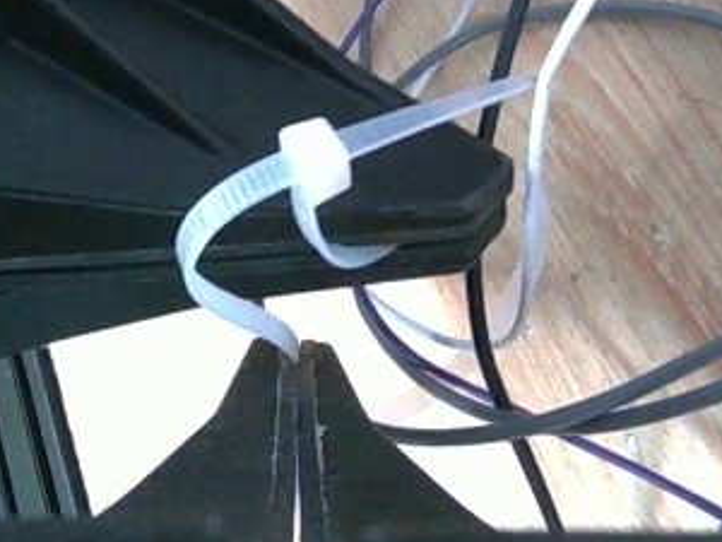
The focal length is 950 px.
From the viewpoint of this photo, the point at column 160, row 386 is 27.4 centimetres away.
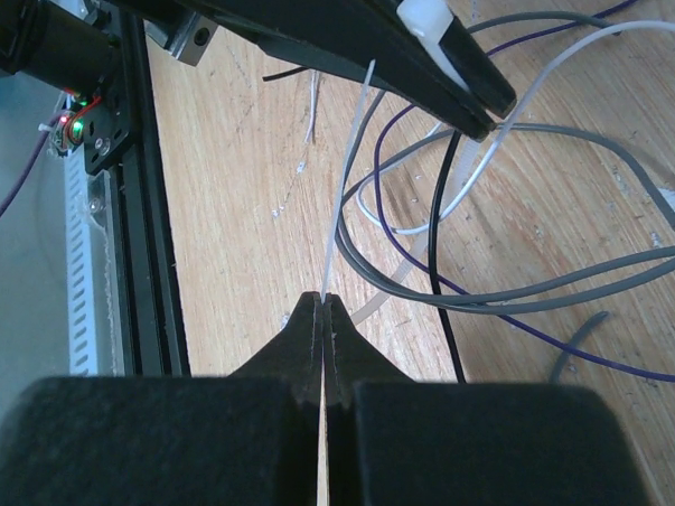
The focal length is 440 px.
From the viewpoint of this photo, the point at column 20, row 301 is 41.7 centimetres away.
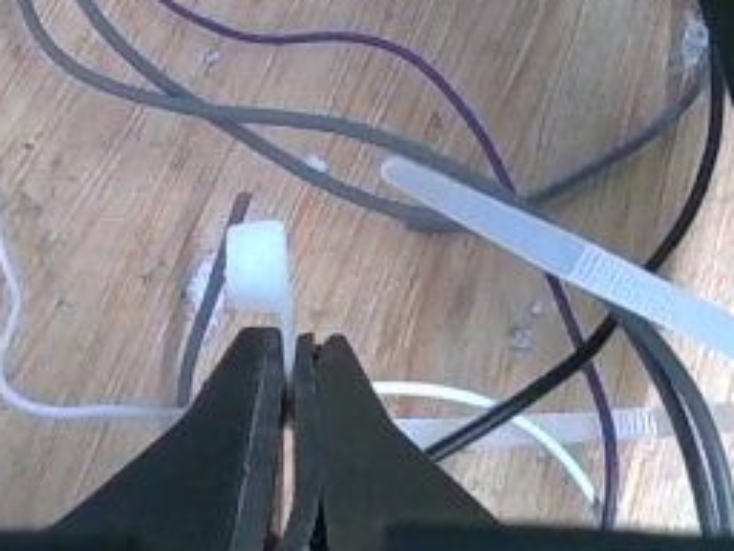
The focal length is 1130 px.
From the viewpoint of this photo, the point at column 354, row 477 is 9.4 centimetres away.
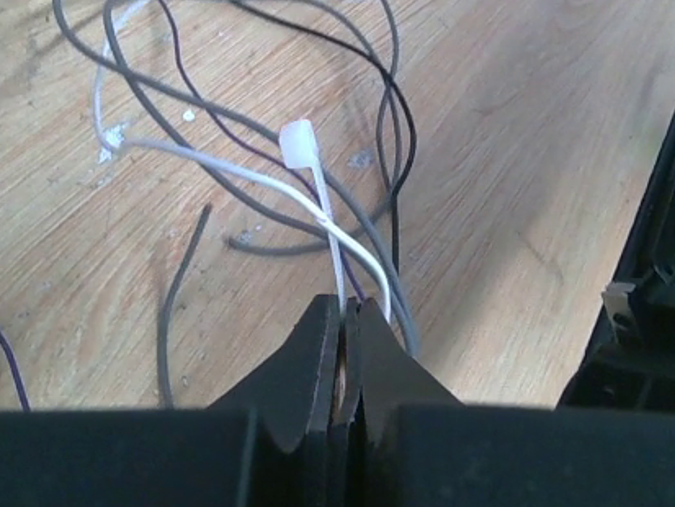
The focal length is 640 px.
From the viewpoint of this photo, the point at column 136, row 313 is 22.9 centimetres away.
